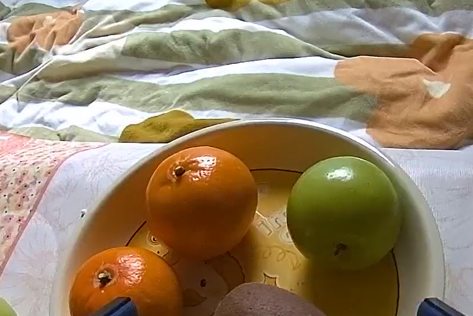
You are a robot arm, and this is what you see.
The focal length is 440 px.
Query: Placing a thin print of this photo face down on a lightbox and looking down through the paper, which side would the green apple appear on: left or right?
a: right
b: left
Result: b
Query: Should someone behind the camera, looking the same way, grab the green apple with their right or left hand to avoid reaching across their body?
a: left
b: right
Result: b
